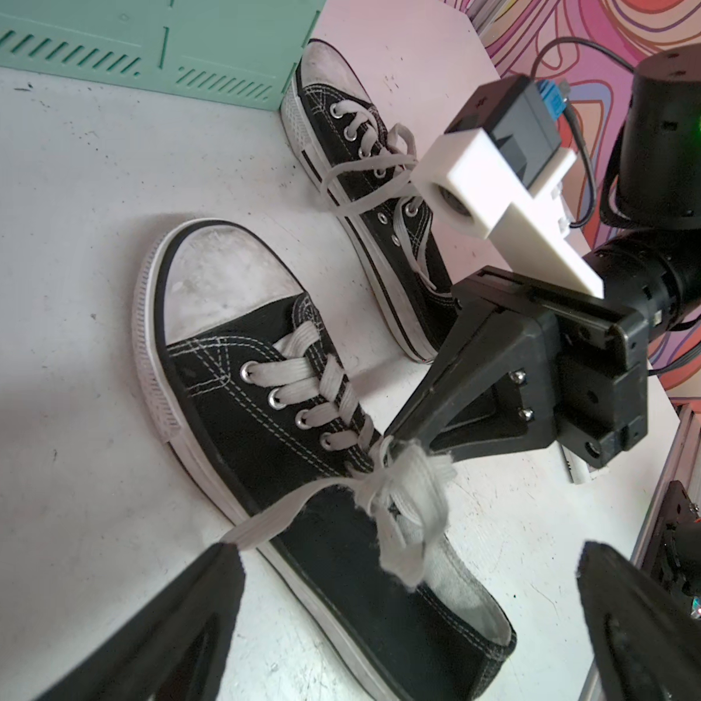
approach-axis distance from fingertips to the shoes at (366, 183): 9.2 in
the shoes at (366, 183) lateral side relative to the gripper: left
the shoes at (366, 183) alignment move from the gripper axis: 1.1 in left / 2.3 in up
